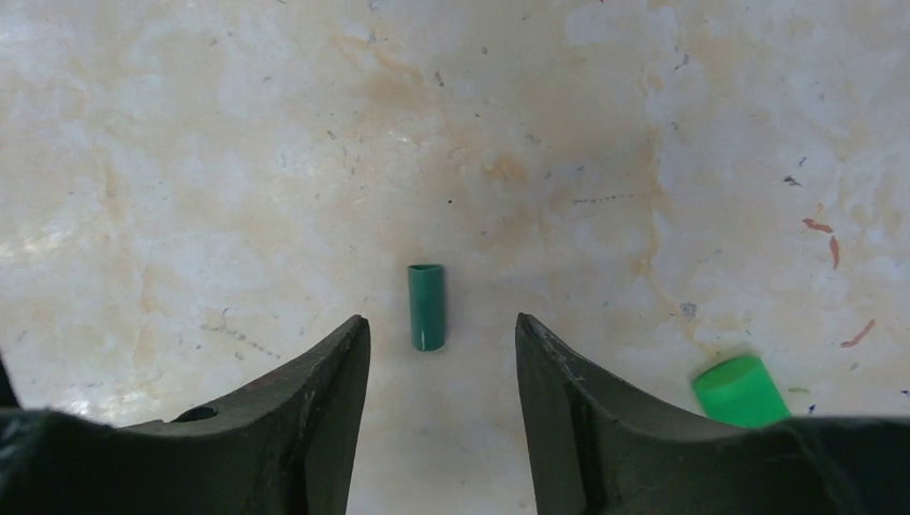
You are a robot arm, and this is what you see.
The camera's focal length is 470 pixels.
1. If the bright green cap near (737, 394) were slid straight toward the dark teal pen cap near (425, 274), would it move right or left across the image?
left
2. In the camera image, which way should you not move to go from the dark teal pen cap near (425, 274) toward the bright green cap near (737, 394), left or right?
left
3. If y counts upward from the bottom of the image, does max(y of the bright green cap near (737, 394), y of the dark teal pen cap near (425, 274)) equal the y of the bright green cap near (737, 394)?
no
